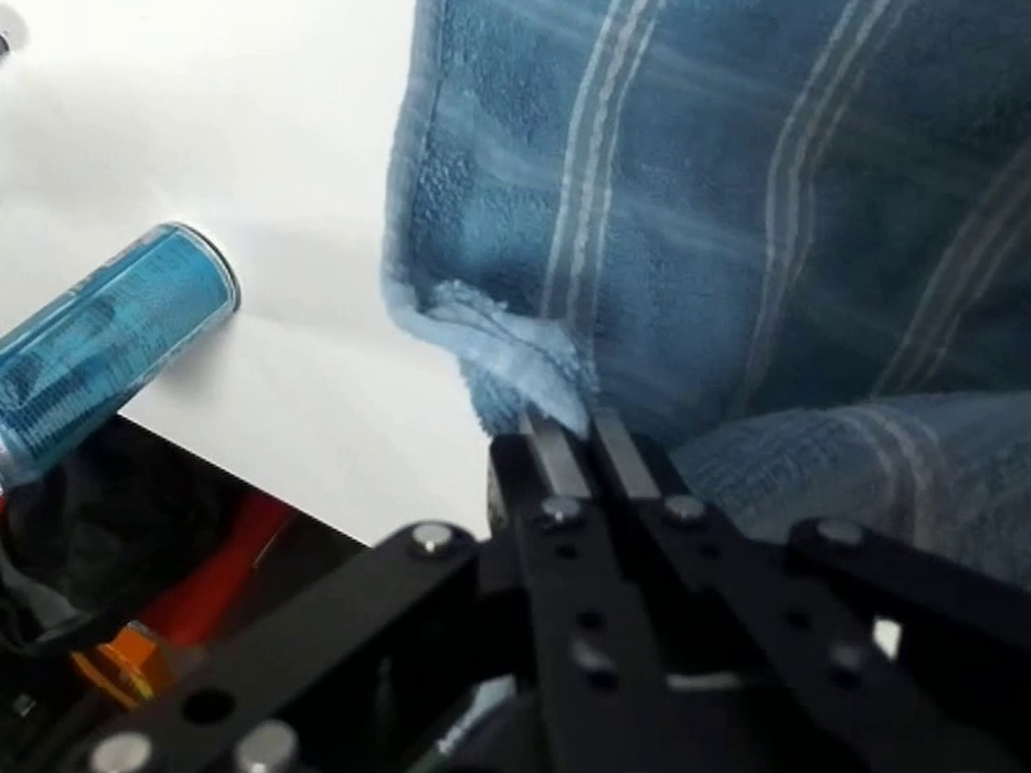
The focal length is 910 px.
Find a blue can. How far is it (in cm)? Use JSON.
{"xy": [68, 367], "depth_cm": 44.2}
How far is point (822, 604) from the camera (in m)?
0.10
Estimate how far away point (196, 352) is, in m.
0.59
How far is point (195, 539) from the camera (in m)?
0.98
